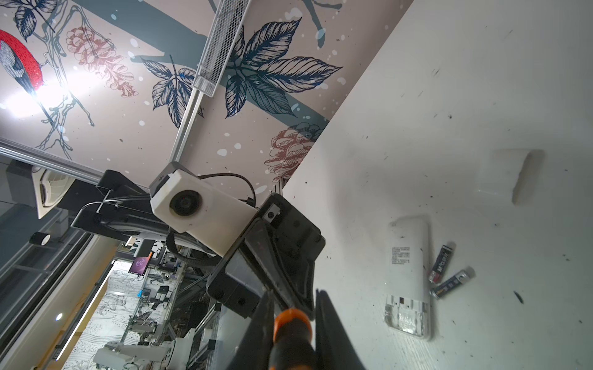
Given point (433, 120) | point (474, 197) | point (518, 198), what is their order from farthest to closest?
point (433, 120), point (474, 197), point (518, 198)

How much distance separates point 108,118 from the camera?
2.079 ft

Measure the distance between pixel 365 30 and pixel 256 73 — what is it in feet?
1.041

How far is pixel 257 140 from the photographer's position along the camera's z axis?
71.7 centimetres

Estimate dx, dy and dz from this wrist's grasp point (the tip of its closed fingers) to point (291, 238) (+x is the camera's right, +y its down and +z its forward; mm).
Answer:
(-3, 1, 106)

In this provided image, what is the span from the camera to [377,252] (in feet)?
1.067

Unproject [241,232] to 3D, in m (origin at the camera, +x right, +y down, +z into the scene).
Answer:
(-0.051, 0.045, 0.197)

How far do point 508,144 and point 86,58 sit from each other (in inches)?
34.93

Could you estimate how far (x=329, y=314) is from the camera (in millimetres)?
76

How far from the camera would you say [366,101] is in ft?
1.643

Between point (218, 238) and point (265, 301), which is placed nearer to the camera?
point (265, 301)

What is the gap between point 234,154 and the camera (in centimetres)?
74.2

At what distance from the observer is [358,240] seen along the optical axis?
364mm

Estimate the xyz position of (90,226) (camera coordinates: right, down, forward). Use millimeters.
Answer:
(-295, 60, 298)

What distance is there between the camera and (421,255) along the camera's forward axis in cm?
25.3

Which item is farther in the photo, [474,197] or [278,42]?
[278,42]

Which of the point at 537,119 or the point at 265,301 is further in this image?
the point at 537,119

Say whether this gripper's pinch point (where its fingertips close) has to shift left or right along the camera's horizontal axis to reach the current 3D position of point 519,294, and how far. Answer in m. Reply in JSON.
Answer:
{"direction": "right", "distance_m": 0.196}

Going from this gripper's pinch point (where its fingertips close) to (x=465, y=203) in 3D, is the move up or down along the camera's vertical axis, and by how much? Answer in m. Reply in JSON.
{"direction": "up", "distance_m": 0.026}

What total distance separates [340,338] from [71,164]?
3.320 ft

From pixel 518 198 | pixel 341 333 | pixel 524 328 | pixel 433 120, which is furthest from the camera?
pixel 433 120

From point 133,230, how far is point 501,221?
1.532ft

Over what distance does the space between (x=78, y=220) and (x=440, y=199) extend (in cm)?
49.6

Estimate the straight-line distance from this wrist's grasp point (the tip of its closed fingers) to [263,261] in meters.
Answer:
0.060

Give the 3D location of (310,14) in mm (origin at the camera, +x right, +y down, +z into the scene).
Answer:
(38, -402, 531)

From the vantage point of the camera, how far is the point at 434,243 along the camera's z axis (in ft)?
0.847

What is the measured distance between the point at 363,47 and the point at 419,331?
24.44 inches
